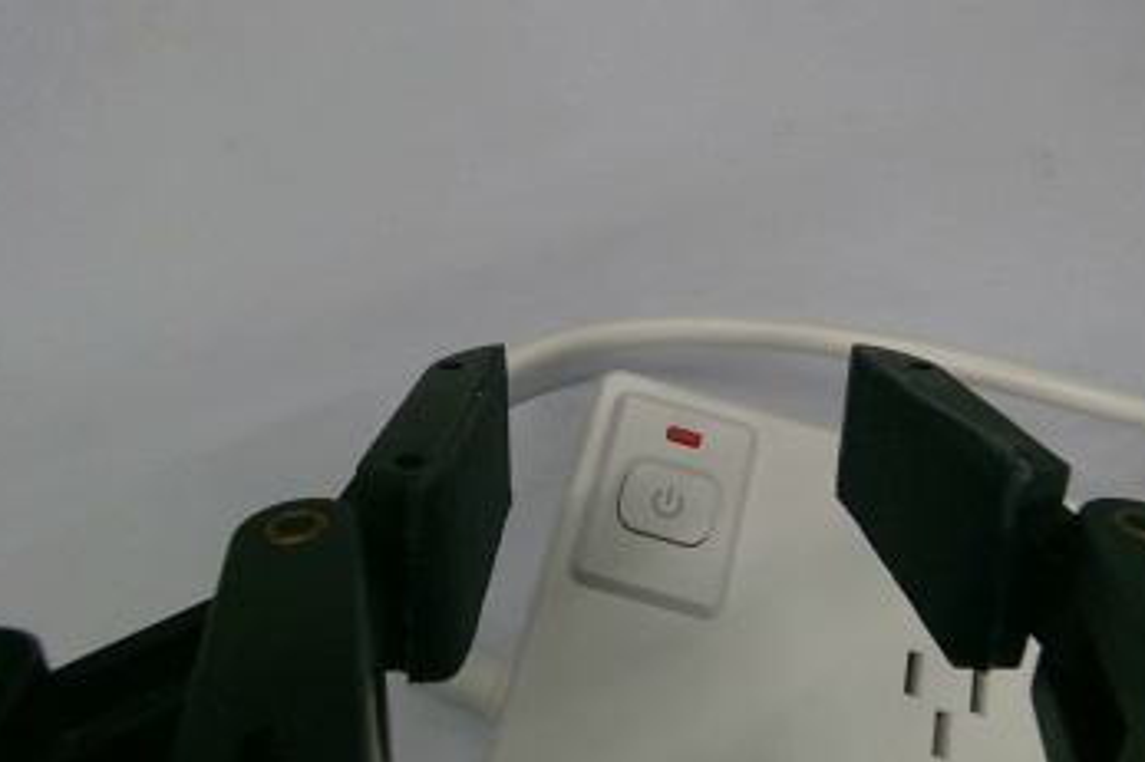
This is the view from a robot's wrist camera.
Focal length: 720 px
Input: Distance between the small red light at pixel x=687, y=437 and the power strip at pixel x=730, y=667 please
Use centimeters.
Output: 4.3 cm.
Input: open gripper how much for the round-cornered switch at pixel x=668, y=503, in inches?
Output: 0.7 in.
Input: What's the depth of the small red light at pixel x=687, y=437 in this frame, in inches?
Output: 5.5 in.
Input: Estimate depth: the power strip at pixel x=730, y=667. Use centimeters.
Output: 12.8 cm.
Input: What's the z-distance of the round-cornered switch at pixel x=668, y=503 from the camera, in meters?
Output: 0.135 m.
